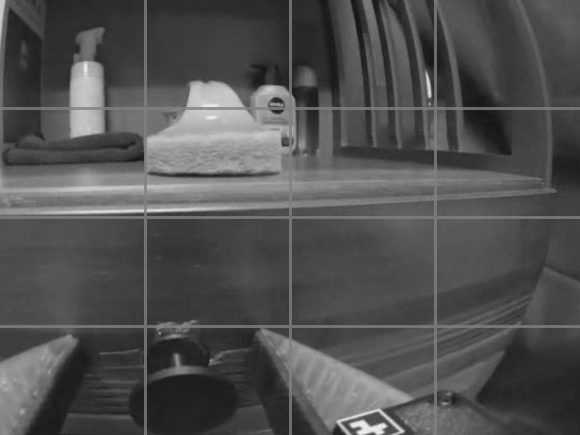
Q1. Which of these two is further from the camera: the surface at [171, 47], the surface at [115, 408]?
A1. surface at [171, 47]

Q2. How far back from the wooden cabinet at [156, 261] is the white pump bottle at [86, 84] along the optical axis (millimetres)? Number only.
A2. 265

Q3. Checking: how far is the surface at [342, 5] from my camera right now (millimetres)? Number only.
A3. 502

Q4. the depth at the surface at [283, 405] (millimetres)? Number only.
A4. 108

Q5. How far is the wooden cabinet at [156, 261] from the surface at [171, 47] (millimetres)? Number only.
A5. 570

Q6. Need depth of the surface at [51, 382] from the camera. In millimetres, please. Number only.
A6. 89

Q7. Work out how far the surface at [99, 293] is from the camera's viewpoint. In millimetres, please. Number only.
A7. 123

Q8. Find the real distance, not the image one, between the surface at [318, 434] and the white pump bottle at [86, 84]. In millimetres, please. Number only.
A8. 499

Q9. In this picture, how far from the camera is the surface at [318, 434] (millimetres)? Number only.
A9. 81

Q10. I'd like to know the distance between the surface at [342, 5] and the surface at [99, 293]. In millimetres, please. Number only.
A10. 606

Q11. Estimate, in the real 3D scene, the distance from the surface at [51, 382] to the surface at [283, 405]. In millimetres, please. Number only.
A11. 80

